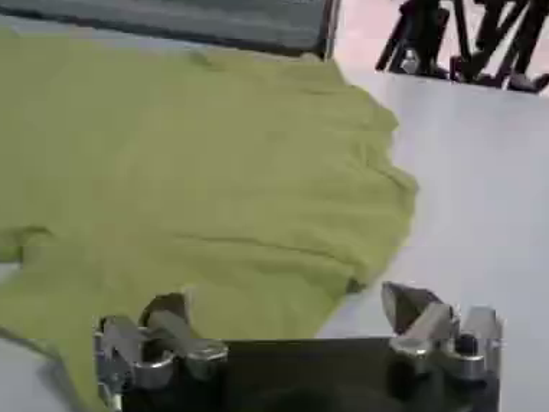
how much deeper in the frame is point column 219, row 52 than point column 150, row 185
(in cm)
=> The depth of point column 219, row 52 exceeds that of point column 150, row 185 by 27.8 cm.
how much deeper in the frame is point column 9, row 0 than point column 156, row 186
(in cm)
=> The depth of point column 9, row 0 exceeds that of point column 156, row 186 by 79.3 cm.
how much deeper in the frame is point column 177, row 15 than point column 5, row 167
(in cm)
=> The depth of point column 177, row 15 exceeds that of point column 5, row 167 by 75.3 cm.
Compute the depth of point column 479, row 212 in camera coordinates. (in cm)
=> Looking through the camera, point column 479, row 212 is about 36.7 cm away.
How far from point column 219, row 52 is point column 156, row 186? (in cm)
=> Point column 156, row 186 and point column 219, row 52 sit about 33.7 cm from each other.
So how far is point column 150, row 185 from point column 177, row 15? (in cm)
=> Between point column 150, row 185 and point column 177, row 15, the distance is 87.5 cm.
